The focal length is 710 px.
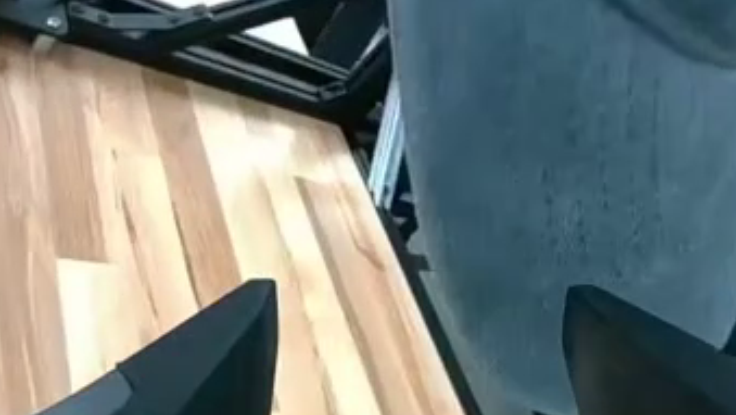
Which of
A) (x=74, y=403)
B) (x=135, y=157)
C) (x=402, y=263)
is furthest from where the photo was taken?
(x=402, y=263)

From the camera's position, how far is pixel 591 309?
0.316 feet

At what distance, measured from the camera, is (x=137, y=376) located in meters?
0.072

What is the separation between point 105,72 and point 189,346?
1.719ft

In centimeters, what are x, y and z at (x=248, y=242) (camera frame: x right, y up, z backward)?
(-9.1, -2.6, -53.9)

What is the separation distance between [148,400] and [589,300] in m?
0.061

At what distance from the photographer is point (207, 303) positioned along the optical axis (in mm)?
472

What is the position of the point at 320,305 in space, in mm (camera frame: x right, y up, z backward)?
(-37, -75, -546)

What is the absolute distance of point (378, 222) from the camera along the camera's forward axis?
679 mm

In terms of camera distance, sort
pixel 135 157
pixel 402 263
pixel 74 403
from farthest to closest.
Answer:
pixel 402 263, pixel 135 157, pixel 74 403

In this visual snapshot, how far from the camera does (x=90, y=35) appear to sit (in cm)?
54.5

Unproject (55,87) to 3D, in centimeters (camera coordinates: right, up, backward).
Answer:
(-22.6, 8.6, -50.6)

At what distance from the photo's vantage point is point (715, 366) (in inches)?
3.02

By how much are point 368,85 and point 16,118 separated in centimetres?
35.7

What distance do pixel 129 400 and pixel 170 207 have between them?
45.7 centimetres

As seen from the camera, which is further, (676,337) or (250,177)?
(250,177)

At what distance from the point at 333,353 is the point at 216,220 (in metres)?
0.132

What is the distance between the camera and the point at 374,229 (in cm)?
66.7

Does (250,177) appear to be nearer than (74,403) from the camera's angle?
No

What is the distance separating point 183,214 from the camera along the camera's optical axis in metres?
0.511

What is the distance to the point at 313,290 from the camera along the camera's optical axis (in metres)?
0.554
